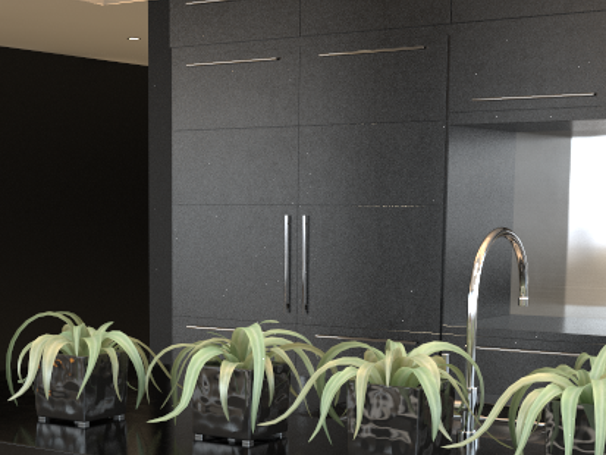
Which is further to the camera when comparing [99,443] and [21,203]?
[21,203]

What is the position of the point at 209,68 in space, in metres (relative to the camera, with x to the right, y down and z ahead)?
(-0.43, -0.72, 6.04)

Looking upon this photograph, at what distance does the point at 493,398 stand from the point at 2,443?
4.08 ft

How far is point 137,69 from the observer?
456 inches

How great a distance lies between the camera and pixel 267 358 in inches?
98.9

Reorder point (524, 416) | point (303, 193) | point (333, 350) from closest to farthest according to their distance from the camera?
point (524, 416)
point (333, 350)
point (303, 193)

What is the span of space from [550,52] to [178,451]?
3.19 metres

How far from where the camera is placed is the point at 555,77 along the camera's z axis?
517cm

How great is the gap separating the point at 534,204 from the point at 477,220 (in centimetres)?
40

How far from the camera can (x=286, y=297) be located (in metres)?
5.83

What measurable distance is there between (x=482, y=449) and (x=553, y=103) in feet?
9.51

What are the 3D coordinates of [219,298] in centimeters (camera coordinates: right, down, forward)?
(-39, 33, 603)

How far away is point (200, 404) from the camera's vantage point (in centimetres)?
256

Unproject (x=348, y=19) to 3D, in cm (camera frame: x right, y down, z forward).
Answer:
(19, -86, 565)

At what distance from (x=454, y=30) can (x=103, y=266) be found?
250 inches

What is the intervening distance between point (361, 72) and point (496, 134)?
67 centimetres

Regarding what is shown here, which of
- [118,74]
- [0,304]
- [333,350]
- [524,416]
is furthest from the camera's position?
[118,74]

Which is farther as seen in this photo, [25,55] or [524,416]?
[25,55]

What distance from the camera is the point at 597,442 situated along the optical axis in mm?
2037

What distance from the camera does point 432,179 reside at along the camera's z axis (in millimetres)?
5448

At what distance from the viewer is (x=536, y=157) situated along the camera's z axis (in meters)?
5.95

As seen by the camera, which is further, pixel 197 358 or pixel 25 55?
pixel 25 55

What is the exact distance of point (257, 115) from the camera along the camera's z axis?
19.4 ft
